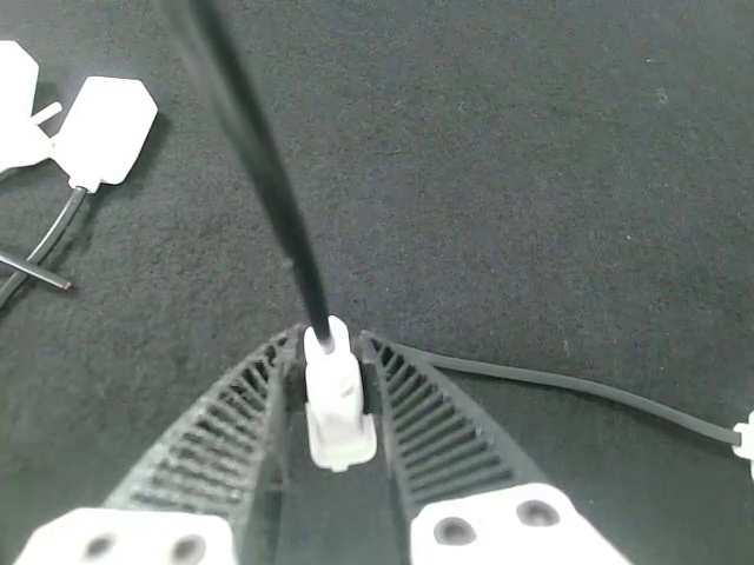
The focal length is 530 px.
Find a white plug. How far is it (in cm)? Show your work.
Position in the image: (335, 400)
Edges: (307, 396), (362, 390)
Span in pixels = √((362 − 307)² + (396 − 390)²) = 55 px
Real span ≈ 1.2 cm
Depth = focal length × real span / span in pixels = 530 × 1.2 / 55 = 11.6 cm
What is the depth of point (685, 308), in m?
0.217
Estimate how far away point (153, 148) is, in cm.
25.9
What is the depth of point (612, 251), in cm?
22.9
